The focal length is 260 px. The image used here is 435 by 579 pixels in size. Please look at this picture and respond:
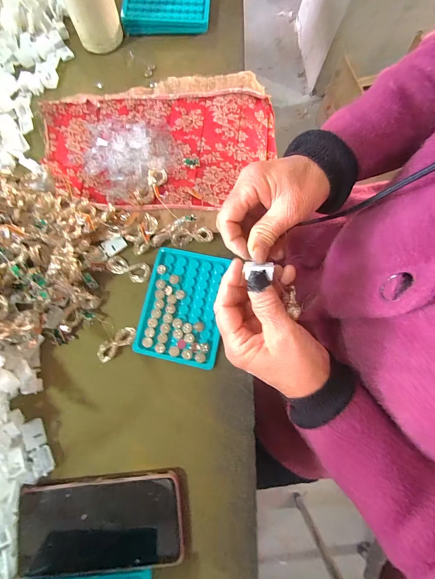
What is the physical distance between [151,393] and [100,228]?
8.30 inches

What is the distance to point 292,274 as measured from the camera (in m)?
0.258

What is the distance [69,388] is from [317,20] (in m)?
1.620

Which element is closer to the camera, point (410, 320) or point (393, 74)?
point (410, 320)

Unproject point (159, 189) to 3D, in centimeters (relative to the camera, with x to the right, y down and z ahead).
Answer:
(-7.7, -13.1, 33.2)

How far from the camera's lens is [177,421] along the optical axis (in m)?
0.293

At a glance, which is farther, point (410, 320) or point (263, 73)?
point (263, 73)

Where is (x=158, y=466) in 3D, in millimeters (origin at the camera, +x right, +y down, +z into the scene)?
(-65, 187, 286)

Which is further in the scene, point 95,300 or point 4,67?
point 4,67

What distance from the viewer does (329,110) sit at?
1.059 meters

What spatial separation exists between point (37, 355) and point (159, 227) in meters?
0.213

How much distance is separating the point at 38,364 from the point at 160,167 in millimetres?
290

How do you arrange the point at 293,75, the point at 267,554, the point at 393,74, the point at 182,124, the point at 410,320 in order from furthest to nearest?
the point at 293,75 → the point at 267,554 → the point at 182,124 → the point at 393,74 → the point at 410,320

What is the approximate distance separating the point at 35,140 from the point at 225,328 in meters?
0.390

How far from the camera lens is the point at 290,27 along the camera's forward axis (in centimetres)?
123.3

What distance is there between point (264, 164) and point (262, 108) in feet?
0.683

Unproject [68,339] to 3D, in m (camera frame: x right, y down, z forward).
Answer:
(-0.180, 0.059, 0.305)

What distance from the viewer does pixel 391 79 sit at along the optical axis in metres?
0.260

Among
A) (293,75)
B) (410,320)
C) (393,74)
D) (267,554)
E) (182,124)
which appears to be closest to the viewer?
(410,320)

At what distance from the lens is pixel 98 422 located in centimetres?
29.3

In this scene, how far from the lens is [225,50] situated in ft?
1.296

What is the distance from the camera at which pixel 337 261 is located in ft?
1.062

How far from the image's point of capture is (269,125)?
38.5 cm
